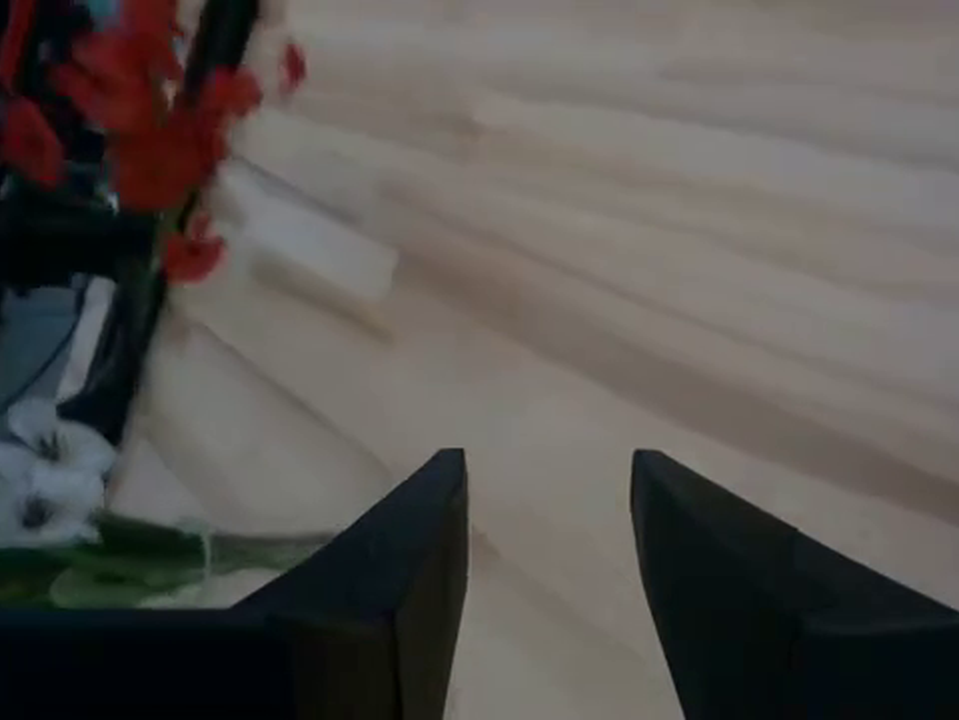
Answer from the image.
Determine the lateral and vertical displacement of the end effector required to align it with the red flower located at (32, 153) in the gripper's own frame. Report lengths in meters.
Left: 0.296 meters, up: 0.038 meters
What's the distance from my viewpoint to the red flower located at (32, 153)? Report lengths in meters.
0.400 meters
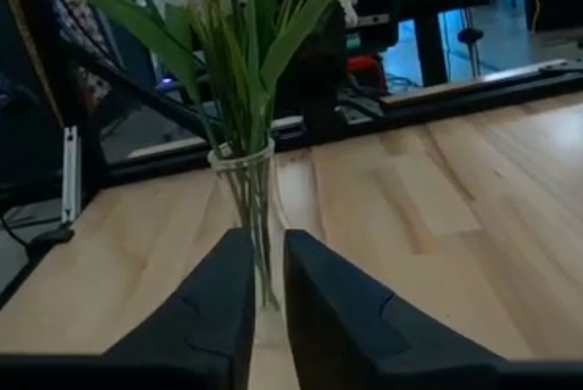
Determine the lateral and vertical displacement of the end effector required to align it with the green leaf located at (285, 46) in the gripper's own frame. Report lengths in meters.
Right: 0.024 meters, up: 0.017 meters
What's the distance from my viewpoint to the green leaf located at (285, 46)? Report lengths in meters.
0.275 meters
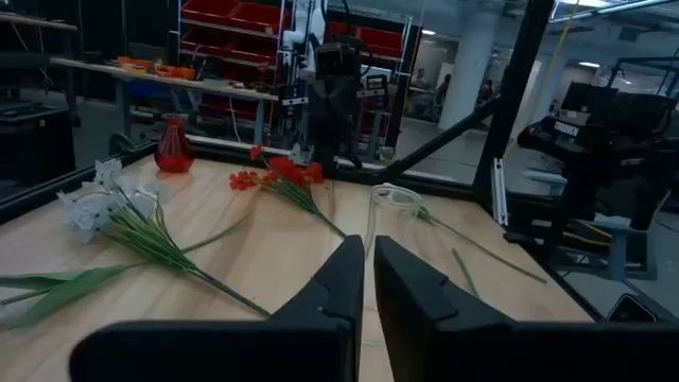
Determine the lateral and vertical displacement of the end effector required to align it with the green stem located at (198, 274) in the gripper's own frame. Report lengths in meters.
Left: 0.168 meters, down: 0.155 meters
What's the distance from my viewpoint to the green stem located at (198, 274)? Report lengths in meters.
0.375 meters
